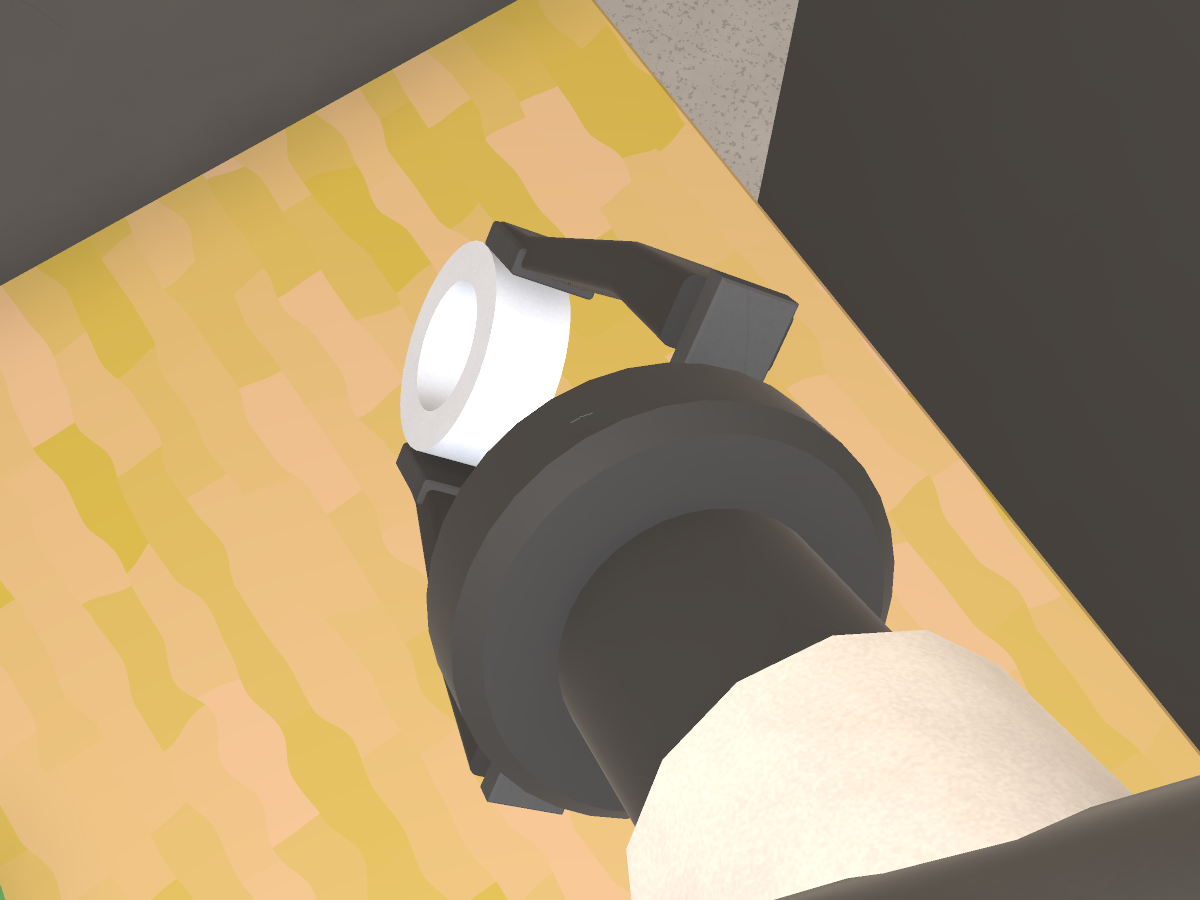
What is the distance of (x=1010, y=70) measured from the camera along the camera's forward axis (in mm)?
784

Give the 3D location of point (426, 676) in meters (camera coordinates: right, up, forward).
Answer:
(-0.064, -0.083, 0.615)

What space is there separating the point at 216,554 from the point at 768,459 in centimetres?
39.9

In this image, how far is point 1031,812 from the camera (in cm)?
18.7

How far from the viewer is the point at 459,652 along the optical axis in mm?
272

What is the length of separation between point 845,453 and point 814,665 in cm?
7.3

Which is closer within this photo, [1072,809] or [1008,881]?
[1008,881]

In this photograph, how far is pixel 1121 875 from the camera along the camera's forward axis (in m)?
0.164

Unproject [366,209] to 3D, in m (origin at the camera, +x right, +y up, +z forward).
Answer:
(-0.096, 0.099, 0.685)

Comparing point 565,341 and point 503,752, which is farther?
point 565,341

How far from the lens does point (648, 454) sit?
26.5 cm

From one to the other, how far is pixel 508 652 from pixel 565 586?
0.014 metres

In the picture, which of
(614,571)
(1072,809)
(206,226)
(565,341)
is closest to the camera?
(1072,809)

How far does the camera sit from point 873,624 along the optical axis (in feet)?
0.800

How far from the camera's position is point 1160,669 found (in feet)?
3.254

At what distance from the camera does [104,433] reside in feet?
2.125

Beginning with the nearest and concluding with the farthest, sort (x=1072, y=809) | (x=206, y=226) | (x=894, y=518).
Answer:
(x=1072, y=809), (x=894, y=518), (x=206, y=226)

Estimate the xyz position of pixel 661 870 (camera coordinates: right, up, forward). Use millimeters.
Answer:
(8, -54, 214)

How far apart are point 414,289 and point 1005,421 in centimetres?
45.1

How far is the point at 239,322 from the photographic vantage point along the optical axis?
0.666m

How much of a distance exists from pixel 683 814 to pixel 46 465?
48.7cm

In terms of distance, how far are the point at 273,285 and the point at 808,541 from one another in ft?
1.414

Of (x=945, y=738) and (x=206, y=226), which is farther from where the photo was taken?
(x=206, y=226)
